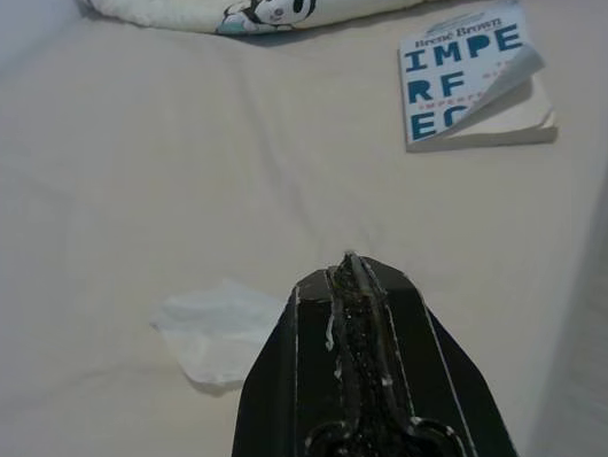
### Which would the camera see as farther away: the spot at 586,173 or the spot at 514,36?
the spot at 514,36

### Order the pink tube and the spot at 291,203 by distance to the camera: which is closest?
no pink tube visible

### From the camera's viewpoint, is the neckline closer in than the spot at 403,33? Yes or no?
neckline not found

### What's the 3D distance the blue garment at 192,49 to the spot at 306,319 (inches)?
not in frame

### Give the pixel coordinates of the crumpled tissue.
216,327

